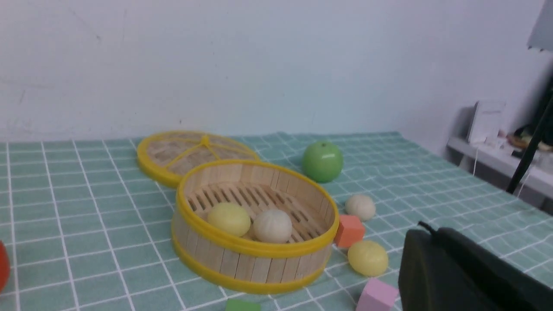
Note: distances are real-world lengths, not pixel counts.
| Euclidean the point at column 379, row 158–the point at column 295, row 130 | 22 cm |
| range to the point at column 295, row 130 | 96 cm |
| larger camera distance the point at column 308, row 66 or the point at column 117, row 248 | The point at column 308, row 66 |
